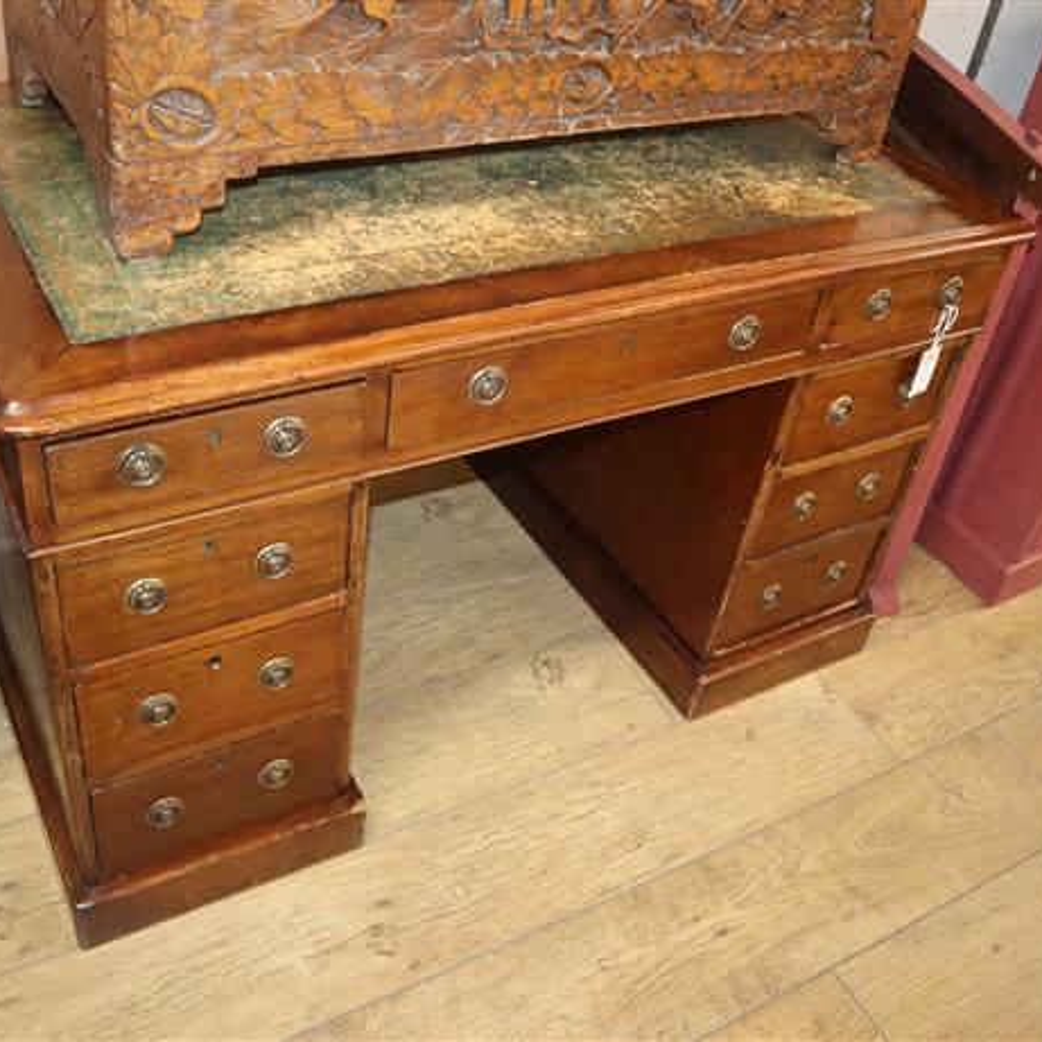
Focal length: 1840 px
Q1. What's the straight distance from the drawer front at (588, 369) over to the surface at (96, 733)?
A1. The distance is about 0.68 m.

Q2. The drawer front at (588, 369) or the surface at (676, 884): which one is farther away from the camera?
A2. The surface at (676, 884) sits farther back.

Q3. what is distance of the surface at (166, 864) to the camera
A3. Estimated at 2.23 m.

Q4. Which has the larger depth value, the surface at (96, 733) or the surface at (889, 439)?
A4. The surface at (889, 439), I'd say.

